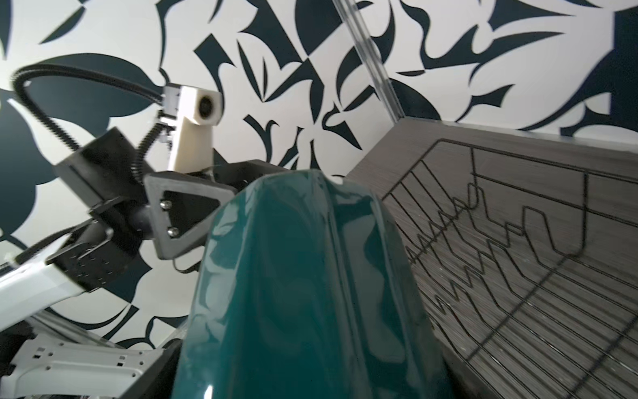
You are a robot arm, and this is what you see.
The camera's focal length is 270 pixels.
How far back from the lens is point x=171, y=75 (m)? 0.589 m
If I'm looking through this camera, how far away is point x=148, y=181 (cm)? 20.9 cm
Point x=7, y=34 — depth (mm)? 458 mm
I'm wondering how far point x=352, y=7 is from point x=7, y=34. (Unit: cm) 70.8 cm
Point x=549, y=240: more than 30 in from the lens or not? Nope
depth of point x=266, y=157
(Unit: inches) 29.4 in
